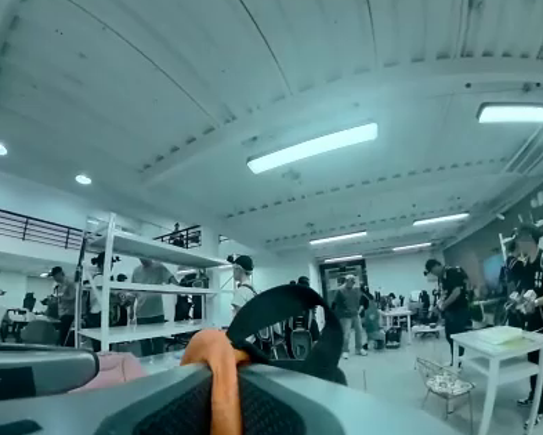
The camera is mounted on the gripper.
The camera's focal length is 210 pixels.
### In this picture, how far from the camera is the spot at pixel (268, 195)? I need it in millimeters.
3540mm

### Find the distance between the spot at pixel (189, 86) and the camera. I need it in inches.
61.4in

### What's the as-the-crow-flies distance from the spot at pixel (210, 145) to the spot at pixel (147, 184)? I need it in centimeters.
103.0cm

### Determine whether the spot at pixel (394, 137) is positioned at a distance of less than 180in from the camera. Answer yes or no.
Yes

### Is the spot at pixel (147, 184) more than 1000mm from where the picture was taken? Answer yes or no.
Yes

